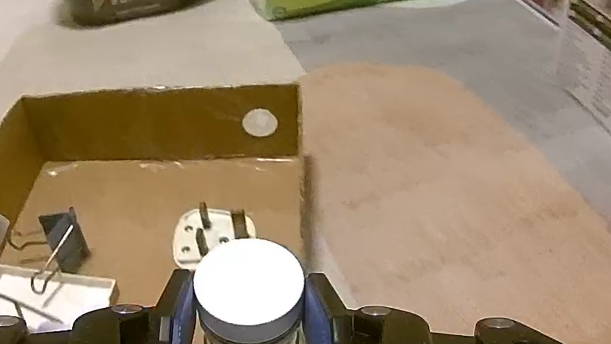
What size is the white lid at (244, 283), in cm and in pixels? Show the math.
True size: about 2.7 cm
Edge pixels: (193, 283), (303, 283)
Size in pixels = 303 - 193 = 110 px
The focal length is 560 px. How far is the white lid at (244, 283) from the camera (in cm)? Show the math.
Depth = focal length * true size / size in pixels = 560 * 2.7 / 110 = 13.7 cm
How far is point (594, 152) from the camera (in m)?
0.390
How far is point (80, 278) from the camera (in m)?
0.333
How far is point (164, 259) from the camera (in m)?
0.352
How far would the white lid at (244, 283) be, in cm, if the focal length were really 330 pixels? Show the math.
Depth = focal length * true size / size in pixels = 330 * 2.7 / 110 = 8.1 cm
